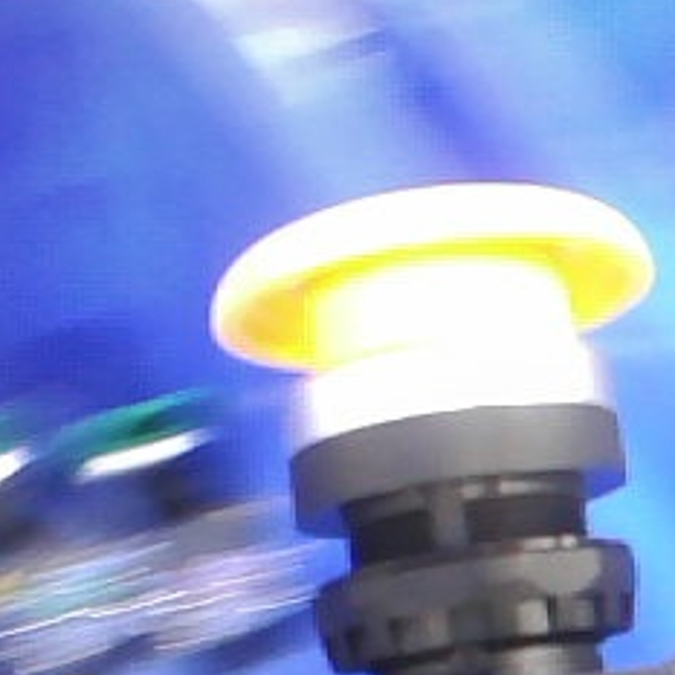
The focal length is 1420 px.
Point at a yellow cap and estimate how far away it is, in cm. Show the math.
Pixel: (415, 267)
Endpoints: (211, 302), (641, 238)
Apparent span = sqrt((641 - 211)^2 + (302 - 238)^2) = 435 px
True span ≈ 3.7 cm
Depth = focal length * true span / apparent span = 1420 * 3.7 / 435 = 12.1 cm
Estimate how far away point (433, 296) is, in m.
0.114
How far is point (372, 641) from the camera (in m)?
0.113
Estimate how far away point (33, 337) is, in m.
0.423
